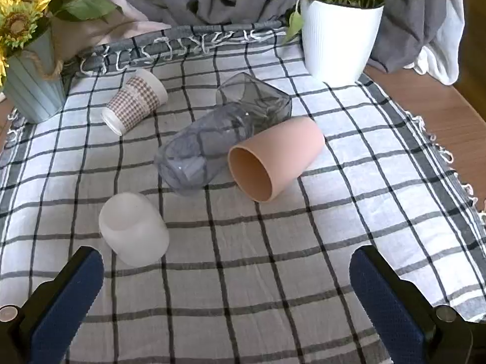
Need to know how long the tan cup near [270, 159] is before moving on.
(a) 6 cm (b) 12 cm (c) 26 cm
b
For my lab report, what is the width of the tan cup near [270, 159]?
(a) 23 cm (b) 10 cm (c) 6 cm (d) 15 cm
c
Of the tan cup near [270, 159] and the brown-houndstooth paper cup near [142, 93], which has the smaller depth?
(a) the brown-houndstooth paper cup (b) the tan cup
b
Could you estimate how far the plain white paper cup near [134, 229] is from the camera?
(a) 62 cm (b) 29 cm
b
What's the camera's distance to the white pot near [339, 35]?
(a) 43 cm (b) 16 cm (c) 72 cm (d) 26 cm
a
